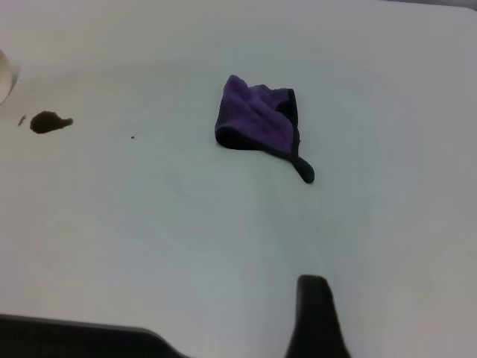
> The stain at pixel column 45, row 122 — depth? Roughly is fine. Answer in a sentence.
The stain at pixel column 45, row 122 appears at a camera distance of 25 inches.
